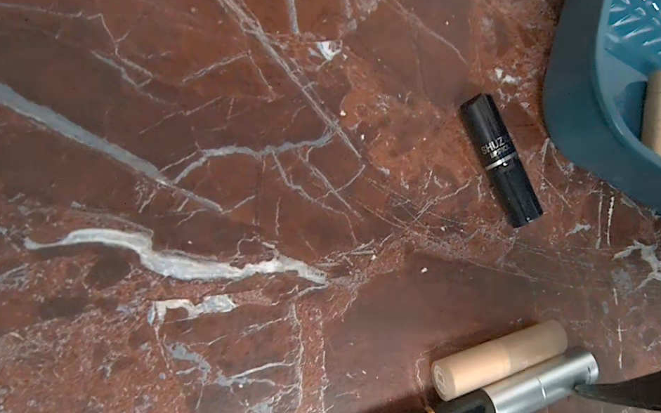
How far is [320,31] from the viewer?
0.882 feet

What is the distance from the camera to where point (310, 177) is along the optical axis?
0.255m

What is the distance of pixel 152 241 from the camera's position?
235mm

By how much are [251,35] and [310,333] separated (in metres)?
0.145

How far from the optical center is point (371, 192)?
0.261m

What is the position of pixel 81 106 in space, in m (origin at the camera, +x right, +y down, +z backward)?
(-0.106, -0.040, -0.239)

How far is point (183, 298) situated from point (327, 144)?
101 mm

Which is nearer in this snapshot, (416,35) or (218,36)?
(218,36)

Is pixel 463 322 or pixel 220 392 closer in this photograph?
pixel 220 392

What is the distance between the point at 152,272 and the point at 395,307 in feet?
0.389

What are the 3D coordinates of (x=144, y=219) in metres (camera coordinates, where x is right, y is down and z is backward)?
(-0.082, 0.007, -0.236)

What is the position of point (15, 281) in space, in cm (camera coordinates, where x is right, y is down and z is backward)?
(-12.7, 3.1, -22.2)

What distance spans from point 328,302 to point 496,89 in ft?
0.531

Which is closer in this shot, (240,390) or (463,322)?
(240,390)

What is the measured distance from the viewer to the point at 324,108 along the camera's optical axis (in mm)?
263

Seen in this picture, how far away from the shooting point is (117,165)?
9.36 inches

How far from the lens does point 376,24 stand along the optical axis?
27.6 centimetres

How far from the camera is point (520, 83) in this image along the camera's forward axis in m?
0.293

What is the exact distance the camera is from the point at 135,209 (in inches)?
9.28

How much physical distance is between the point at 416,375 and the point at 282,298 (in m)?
0.083

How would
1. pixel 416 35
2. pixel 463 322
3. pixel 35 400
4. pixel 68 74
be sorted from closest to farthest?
pixel 35 400 → pixel 68 74 → pixel 463 322 → pixel 416 35

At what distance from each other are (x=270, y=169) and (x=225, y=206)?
0.028 m

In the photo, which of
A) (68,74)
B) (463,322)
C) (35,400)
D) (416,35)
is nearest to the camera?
(35,400)
